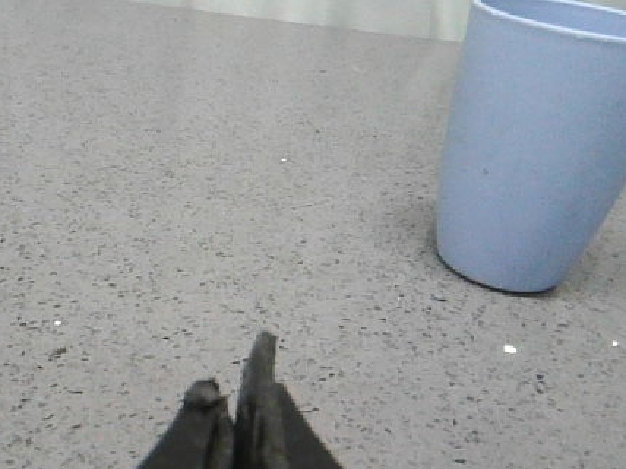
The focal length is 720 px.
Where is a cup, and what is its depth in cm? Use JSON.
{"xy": [563, 86], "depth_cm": 24.2}
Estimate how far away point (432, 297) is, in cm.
28.6
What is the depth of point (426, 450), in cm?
20.8
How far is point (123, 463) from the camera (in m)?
0.190
